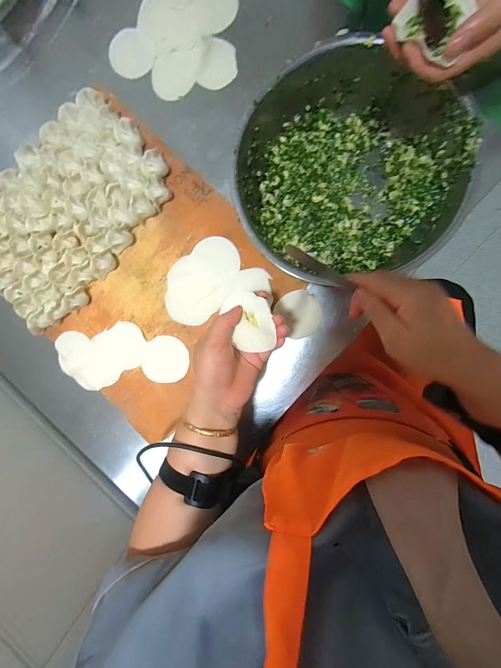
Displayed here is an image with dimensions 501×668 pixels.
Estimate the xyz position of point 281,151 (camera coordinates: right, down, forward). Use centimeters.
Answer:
(4.5, -26.2, 40.6)

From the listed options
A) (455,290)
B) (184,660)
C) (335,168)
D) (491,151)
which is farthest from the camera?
(491,151)

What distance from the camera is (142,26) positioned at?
0.439 meters

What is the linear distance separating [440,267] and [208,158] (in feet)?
3.140

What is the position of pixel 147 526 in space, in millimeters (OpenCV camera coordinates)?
(-115, 214, 314)

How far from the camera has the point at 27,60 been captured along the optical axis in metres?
0.471

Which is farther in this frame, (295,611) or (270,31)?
(270,31)

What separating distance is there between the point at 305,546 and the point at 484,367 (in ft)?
0.664

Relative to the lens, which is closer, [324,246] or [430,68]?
[430,68]

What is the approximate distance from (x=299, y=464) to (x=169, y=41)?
62.7cm

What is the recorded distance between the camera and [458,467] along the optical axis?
8.37 inches

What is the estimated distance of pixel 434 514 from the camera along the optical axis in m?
0.184

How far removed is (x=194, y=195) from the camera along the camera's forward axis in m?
0.434

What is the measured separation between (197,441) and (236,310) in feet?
0.504

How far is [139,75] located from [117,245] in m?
0.272

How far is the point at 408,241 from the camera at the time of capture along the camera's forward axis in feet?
1.295

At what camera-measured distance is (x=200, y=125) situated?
1.442ft

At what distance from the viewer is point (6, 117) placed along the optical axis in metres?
0.473

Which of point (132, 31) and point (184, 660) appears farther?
point (132, 31)

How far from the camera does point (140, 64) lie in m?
0.443

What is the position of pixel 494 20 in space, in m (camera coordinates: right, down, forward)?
(0.198, -0.254, 0.229)

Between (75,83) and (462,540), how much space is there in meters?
0.725

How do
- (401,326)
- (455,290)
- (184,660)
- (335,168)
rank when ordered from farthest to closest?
(455,290)
(335,168)
(401,326)
(184,660)
